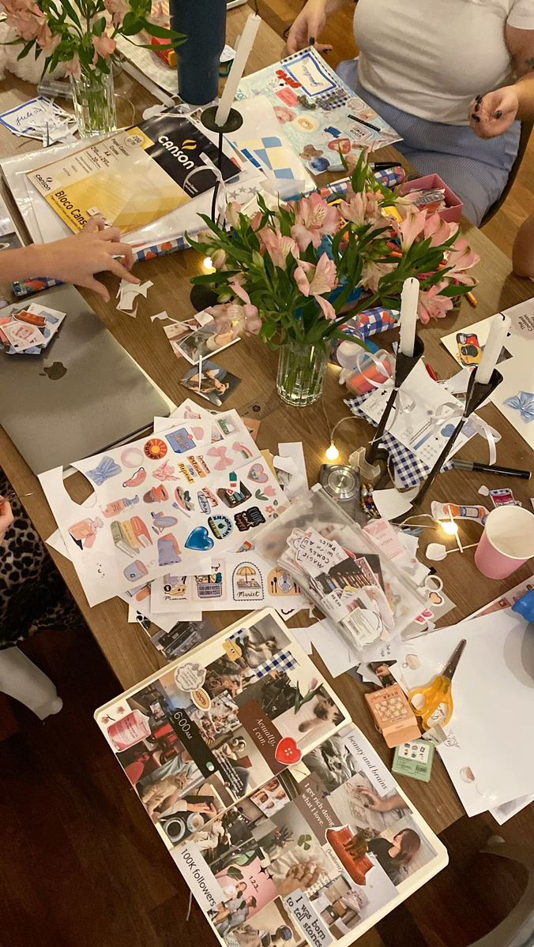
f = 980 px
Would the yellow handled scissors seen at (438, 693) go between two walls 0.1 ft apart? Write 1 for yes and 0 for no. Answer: 0
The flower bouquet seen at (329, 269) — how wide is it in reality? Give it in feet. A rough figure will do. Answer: 1 ft
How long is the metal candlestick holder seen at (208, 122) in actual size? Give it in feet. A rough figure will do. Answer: 1 ft
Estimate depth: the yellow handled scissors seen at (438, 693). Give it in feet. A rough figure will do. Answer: 4 ft
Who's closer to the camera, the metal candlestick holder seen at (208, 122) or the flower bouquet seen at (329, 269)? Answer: the flower bouquet
